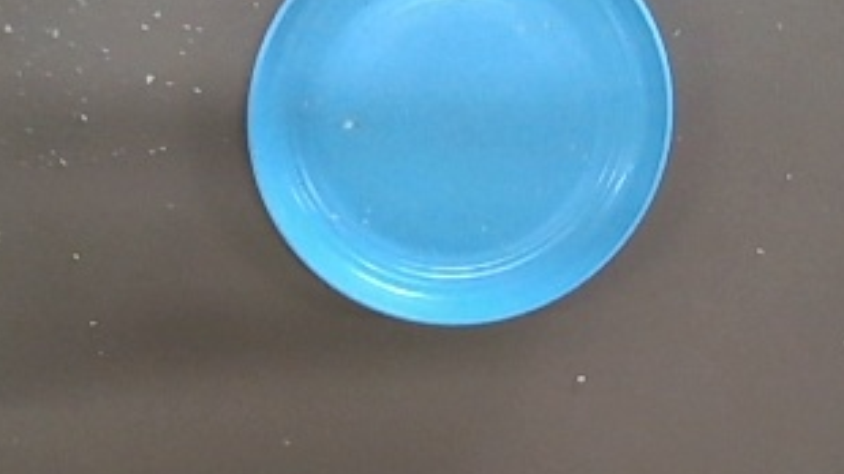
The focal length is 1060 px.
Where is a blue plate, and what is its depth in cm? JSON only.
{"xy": [461, 107], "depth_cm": 50.7}
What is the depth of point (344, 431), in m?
0.57
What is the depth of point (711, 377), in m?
0.57
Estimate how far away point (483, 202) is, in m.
0.52
